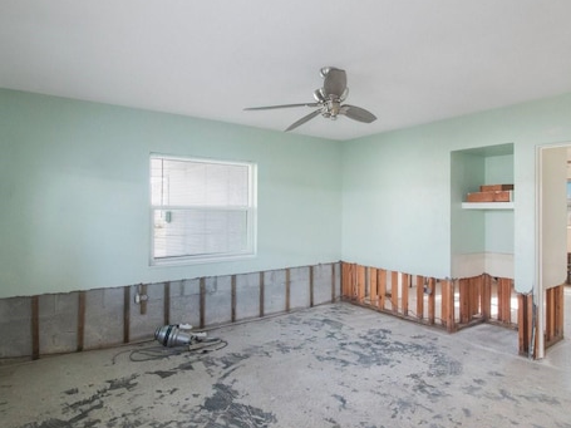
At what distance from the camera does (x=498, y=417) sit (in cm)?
256

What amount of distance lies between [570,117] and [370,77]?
1995 mm

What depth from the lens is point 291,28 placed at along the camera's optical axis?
2325 mm

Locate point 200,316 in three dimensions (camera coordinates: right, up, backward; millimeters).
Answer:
(-1035, -1267, -4689)

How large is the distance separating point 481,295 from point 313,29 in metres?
4.23

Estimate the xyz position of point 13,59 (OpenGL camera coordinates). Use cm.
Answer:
(-209, 119, -302)

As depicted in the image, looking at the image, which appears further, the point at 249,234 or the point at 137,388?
the point at 249,234

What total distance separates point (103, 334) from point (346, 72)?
3644 mm

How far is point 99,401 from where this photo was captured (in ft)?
9.84

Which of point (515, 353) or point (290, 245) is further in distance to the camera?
point (290, 245)

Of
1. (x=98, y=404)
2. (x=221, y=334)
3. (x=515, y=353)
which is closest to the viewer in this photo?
(x=98, y=404)

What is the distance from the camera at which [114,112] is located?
4.20 m

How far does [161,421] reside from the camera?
8.83ft

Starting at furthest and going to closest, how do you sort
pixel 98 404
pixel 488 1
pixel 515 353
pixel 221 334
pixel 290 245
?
1. pixel 290 245
2. pixel 221 334
3. pixel 515 353
4. pixel 98 404
5. pixel 488 1

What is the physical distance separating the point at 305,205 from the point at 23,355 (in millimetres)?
3679

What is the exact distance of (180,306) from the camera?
15.0 feet

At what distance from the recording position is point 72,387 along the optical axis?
10.7 ft

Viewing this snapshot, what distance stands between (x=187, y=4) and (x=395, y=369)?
3.31 metres

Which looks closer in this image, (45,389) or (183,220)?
(45,389)

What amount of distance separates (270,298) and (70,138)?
3.06 meters

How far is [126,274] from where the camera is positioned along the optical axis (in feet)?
14.0

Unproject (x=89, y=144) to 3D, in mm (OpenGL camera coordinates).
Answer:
(-2046, 729, -4080)

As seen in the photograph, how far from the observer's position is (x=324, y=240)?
5.80 m
